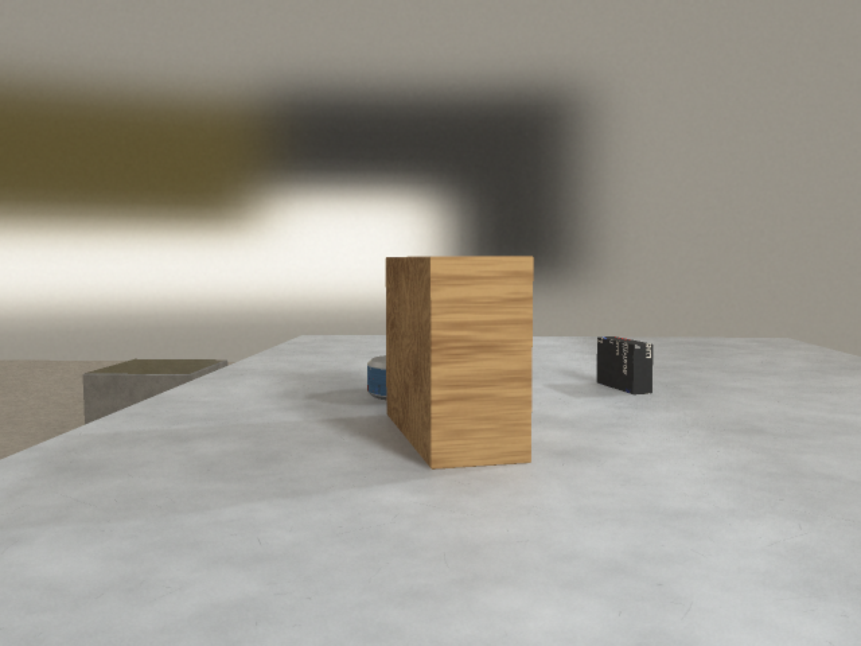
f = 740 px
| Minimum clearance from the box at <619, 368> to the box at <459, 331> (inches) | 7.4 |
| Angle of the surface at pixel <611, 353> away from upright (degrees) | 0 |
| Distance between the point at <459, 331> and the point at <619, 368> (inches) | 13.2 |
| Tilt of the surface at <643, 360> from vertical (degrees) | 0 |
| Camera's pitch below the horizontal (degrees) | 5 |
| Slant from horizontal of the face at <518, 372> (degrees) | 90 |
